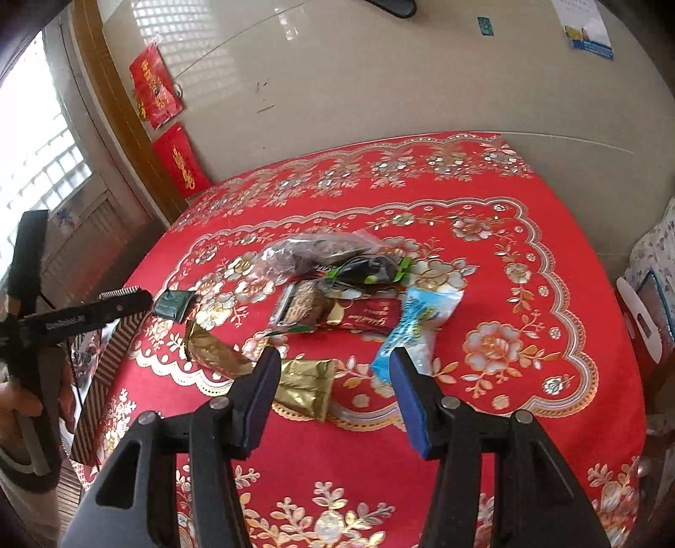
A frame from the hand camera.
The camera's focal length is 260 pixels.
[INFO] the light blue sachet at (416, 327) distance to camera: 6.8 inches.
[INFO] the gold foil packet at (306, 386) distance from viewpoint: 6.7 inches.
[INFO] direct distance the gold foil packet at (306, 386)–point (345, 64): 23.8 inches.
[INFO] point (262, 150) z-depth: 24.4 inches.
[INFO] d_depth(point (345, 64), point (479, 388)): 10.3 inches.
